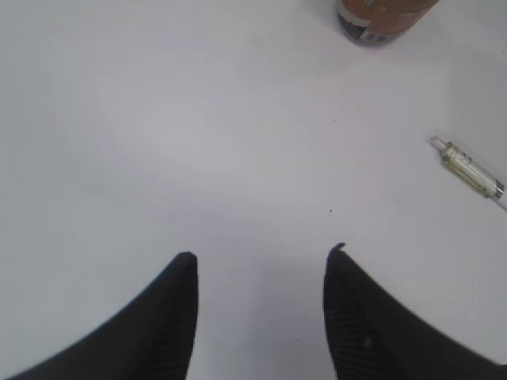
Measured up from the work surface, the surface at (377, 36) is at 2.1 cm.
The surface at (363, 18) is 3.5 cm above the work surface.
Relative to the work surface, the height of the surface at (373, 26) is 3.3 cm.
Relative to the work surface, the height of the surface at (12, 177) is 0.0 cm.
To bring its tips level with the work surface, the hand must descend 16.0 cm.
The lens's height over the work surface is 28.1 cm.
